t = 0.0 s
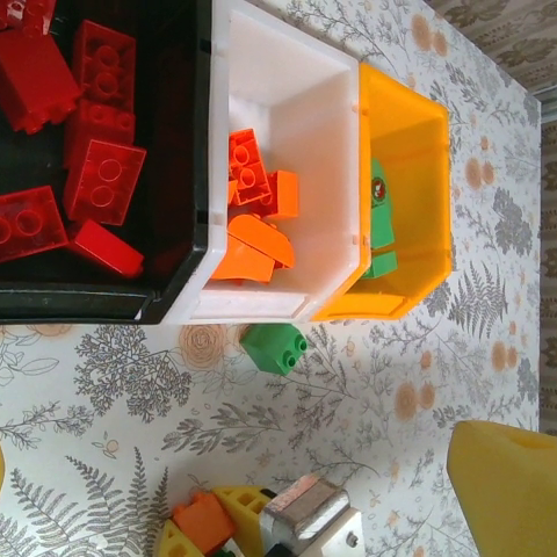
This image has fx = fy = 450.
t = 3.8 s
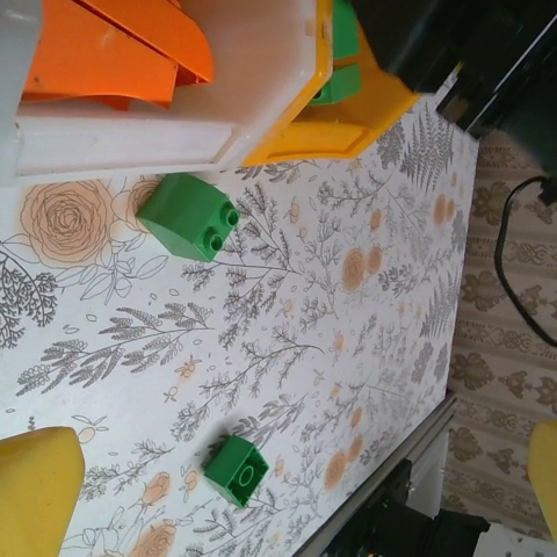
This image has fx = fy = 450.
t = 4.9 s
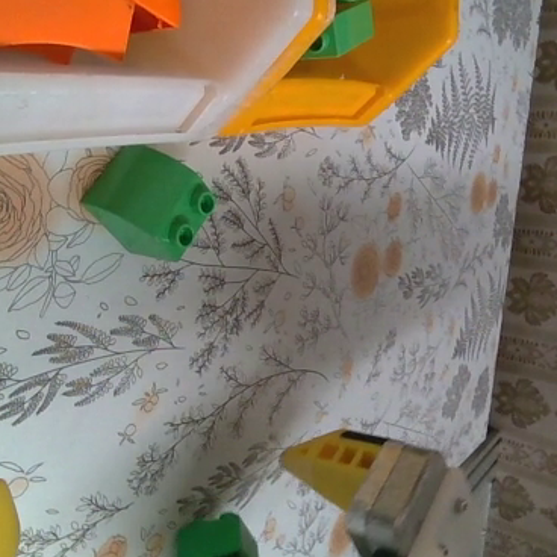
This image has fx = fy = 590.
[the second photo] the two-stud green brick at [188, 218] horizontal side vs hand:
left
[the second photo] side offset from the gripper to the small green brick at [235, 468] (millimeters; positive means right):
-40
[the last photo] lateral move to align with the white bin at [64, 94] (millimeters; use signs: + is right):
-65
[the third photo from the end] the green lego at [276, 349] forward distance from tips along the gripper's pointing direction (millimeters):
200
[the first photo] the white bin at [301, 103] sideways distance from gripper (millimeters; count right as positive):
+60
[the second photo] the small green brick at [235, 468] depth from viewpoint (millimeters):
280
